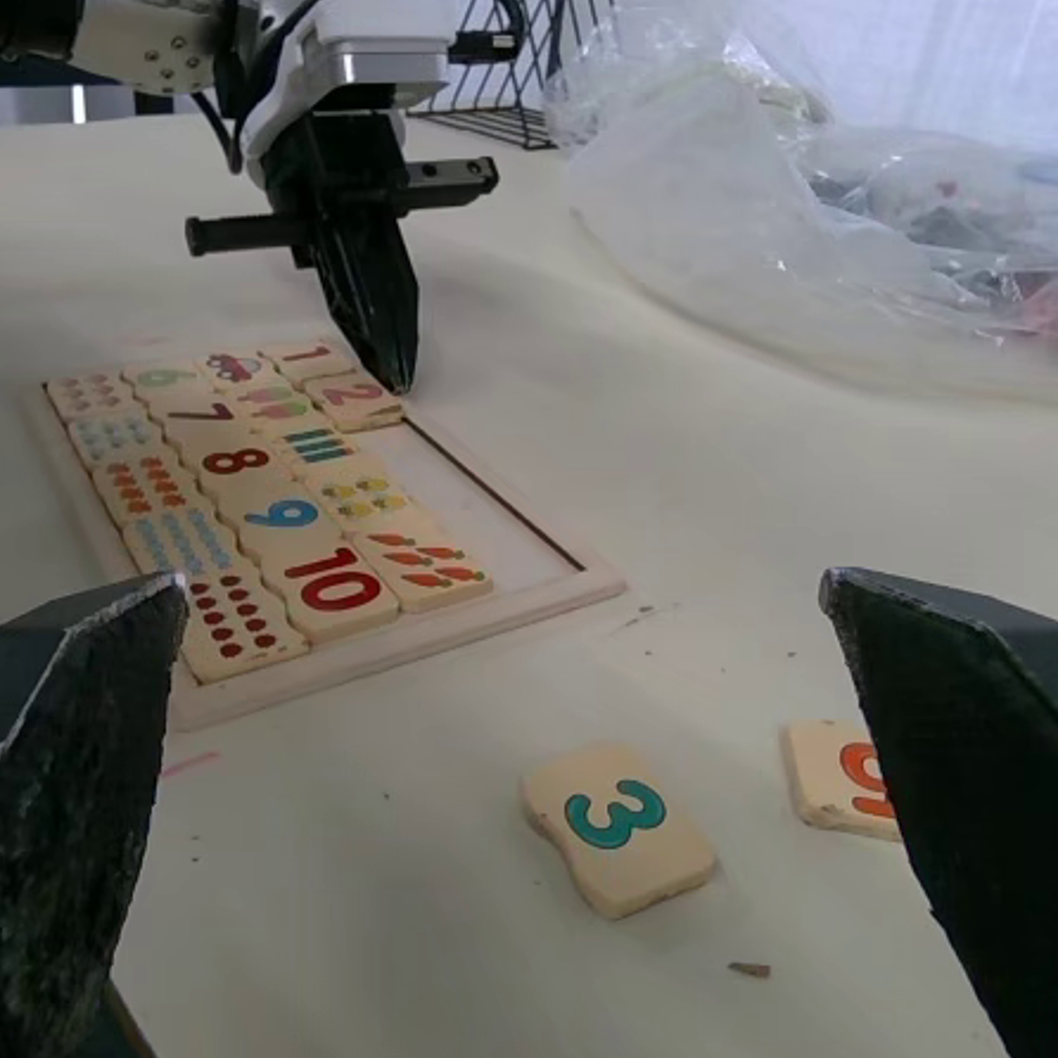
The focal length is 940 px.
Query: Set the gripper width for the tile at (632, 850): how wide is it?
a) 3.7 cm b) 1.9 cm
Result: a
